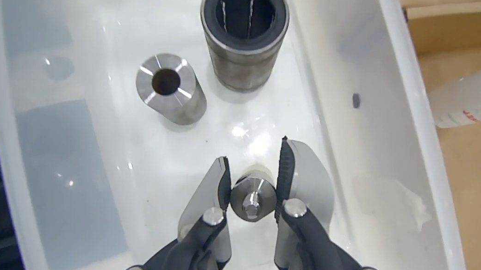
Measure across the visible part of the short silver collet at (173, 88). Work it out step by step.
Actual size ≈ 3.7 cm
Endpoints: (144, 102), (197, 78)
Size in pixels = √((197 − 144)² + (102 − 78)²) = 58 px
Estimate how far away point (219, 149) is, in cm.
19.5
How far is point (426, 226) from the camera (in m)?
0.115
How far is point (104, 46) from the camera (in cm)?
18.8
